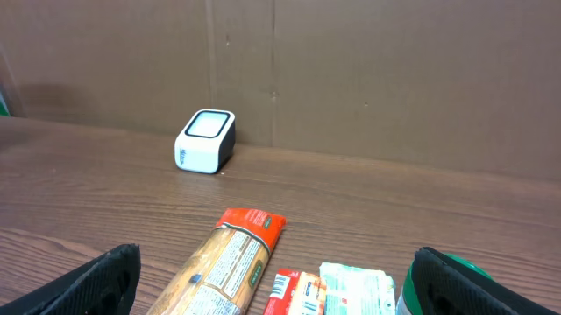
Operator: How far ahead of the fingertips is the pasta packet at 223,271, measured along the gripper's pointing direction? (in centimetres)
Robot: 13.4 centimetres
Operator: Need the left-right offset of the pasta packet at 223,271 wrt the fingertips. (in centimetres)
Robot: left: 5.5 centimetres
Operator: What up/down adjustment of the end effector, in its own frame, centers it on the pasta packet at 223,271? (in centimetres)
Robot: down: 14.7 centimetres
